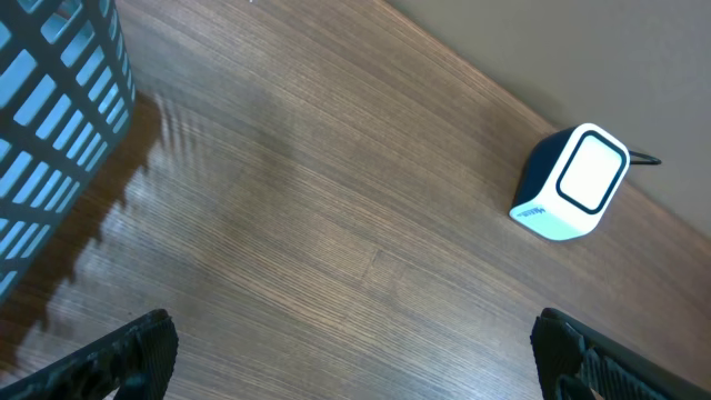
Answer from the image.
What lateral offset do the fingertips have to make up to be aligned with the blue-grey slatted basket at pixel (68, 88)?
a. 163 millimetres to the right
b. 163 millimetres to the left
b.
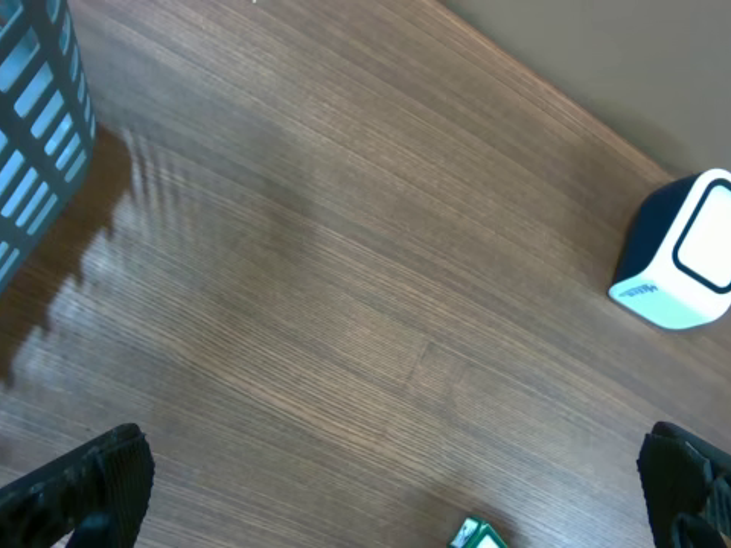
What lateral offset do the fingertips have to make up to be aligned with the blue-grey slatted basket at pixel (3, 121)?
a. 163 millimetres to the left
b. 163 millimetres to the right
a.
